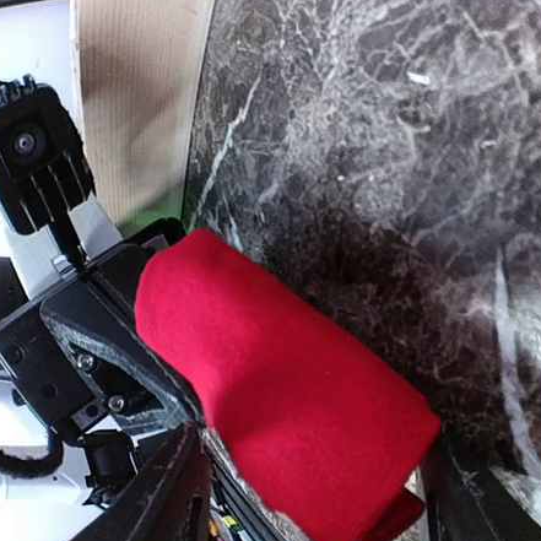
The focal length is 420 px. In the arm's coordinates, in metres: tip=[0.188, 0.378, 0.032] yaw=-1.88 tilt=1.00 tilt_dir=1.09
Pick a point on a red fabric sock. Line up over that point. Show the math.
Red fabric sock: pixel (320, 427)
Spot straight below the gripper: (315, 434)
Offset right in the image ≈ 0.002 m
Offset up in the image ≈ 0.004 m
Image right, in the arm's axes = (cos(yaw), sin(yaw)) = (cos(-1.88), sin(-1.88)) = (-0.304, -0.953)
Image up, in the arm's axes = (-sin(yaw), cos(yaw)) = (0.953, -0.304)
Move = offset right * image right + offset up * image up = 0.002 * (-0.304, -0.953) + 0.004 * (0.953, -0.304) = (0.003, -0.003) m
Target = tip + move = (0.188, 0.378) + (0.003, -0.003) = (0.191, 0.375) m
Length of the move = sqrt(0.003^2 + (-0.003)^2) = 0.004 m
Lined up to begin with (within 0.02 m)? 0.004 < 0.02, so yes
